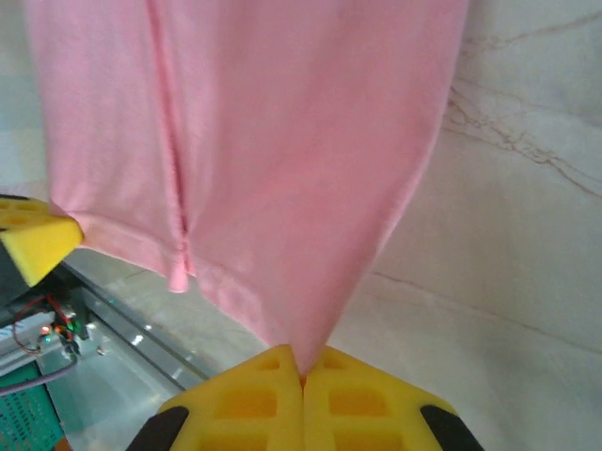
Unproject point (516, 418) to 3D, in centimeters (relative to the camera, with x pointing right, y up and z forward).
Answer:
(5.6, -4.9, 9.3)

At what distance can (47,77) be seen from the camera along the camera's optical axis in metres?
0.204

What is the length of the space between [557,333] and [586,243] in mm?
22

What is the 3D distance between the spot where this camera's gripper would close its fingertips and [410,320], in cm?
3.5

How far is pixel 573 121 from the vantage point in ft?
0.222

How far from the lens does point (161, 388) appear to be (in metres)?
0.268

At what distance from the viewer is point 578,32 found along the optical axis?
64 mm

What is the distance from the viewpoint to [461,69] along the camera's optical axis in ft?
0.252

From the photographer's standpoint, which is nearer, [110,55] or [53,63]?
[110,55]

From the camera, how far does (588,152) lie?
2.65 inches

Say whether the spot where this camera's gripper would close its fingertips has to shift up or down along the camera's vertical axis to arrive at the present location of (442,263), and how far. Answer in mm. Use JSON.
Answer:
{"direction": "up", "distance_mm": 26}

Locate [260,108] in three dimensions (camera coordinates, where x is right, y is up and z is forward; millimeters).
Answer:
(-12, 38, 118)

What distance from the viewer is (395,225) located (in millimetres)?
98

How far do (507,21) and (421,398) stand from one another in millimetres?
72

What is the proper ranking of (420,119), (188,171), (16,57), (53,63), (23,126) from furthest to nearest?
1. (23,126)
2. (16,57)
3. (53,63)
4. (188,171)
5. (420,119)

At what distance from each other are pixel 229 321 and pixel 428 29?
0.469 feet

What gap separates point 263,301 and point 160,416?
0.253 feet

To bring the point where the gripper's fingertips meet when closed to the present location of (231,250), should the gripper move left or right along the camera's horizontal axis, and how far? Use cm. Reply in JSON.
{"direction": "left", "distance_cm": 2.6}

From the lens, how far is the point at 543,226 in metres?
0.076

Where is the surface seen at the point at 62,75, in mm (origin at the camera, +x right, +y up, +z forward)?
(-124, 80, 195)

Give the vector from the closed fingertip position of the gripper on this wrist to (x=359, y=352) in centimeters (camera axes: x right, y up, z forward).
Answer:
(2.0, -0.7, 3.1)

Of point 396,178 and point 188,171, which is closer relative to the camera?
point 396,178

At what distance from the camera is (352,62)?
0.092 metres

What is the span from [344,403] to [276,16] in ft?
0.325

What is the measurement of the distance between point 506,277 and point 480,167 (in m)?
0.026

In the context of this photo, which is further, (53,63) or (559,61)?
(53,63)

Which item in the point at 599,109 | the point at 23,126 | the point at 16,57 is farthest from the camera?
the point at 23,126
